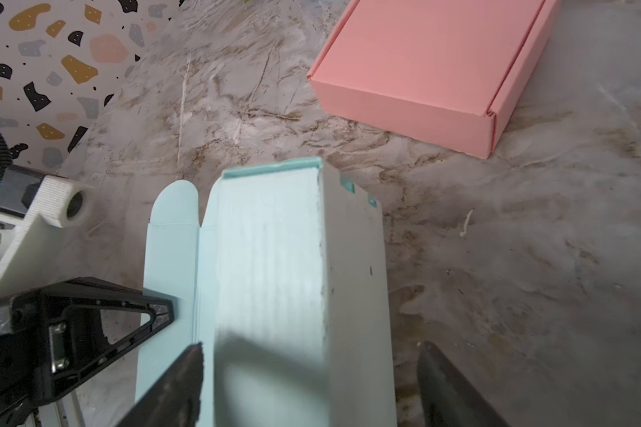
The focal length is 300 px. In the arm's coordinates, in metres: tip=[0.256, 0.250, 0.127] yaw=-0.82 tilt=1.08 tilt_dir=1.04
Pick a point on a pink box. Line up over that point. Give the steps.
Pink box: pixel (426, 62)
Spot straight below the gripper: (306, 359)
Offset right in the picture ≈ 0.060 m
Offset up in the picture ≈ 0.173 m
Picture right, in the arm's axes = (cos(yaw), sin(yaw)) = (cos(-0.82), sin(-0.82)) = (0.682, -0.731)
Picture up, in the arm's axes = (-sin(yaw), cos(yaw)) = (0.731, 0.682)
Move = offset right × picture right + offset up × picture up = 0.060 × (0.682, -0.731) + 0.173 × (0.731, 0.682) = (0.167, 0.074) m
Target = tip + move = (0.256, 0.250) + (0.167, 0.074) = (0.423, 0.324) m
Distance to move = √(0.167² + 0.074²) = 0.183 m
Lined up to begin with (within 0.02 m)? 0.183 ≥ 0.02, so no
